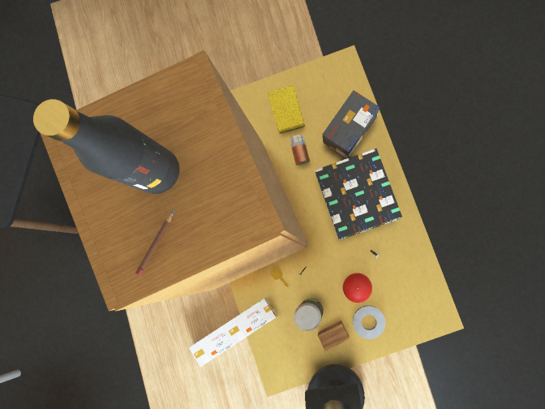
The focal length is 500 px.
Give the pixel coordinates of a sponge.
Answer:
[286, 109]

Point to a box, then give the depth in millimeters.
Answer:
[350,124], 1037 millimeters

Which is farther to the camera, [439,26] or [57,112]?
[439,26]

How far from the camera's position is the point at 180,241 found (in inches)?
24.49

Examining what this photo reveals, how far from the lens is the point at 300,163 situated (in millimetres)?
1100

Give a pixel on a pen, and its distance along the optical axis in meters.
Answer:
[154,245], 0.619 meters

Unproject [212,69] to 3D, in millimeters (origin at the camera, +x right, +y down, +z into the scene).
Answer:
(-76, -174, 643)

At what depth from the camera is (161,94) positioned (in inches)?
25.50

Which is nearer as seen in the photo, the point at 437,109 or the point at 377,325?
the point at 377,325

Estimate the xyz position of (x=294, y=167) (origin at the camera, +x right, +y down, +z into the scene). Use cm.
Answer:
(5.1, -8.3, 111.8)

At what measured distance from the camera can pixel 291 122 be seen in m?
1.11

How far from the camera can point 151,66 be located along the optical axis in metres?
1.19

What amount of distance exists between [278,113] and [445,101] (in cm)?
114.1

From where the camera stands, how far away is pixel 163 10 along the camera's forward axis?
1205 mm

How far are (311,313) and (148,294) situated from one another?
0.41 m

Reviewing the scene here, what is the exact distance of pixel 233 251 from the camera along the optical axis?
612 millimetres

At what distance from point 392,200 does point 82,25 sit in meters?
0.85

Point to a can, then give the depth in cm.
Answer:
[308, 315], 94.5 cm

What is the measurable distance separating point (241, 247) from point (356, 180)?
18.58 inches

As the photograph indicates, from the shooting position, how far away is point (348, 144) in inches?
40.64
